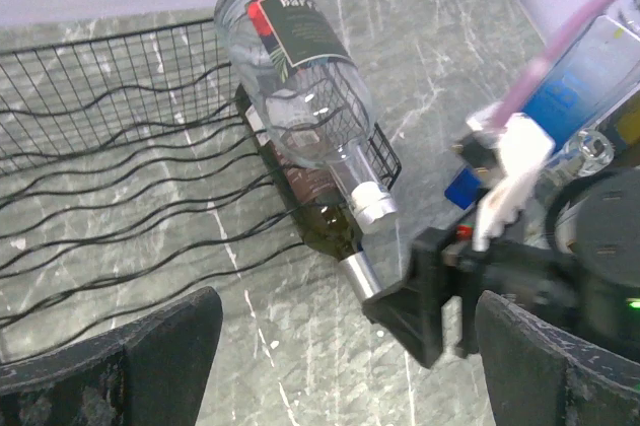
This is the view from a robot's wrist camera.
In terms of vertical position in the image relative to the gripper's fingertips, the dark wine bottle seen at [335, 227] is further up.
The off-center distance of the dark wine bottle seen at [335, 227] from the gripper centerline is 2.5 centimeters left.
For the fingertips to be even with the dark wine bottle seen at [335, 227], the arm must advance 20.6 centimeters.
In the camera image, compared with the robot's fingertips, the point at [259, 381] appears lower.
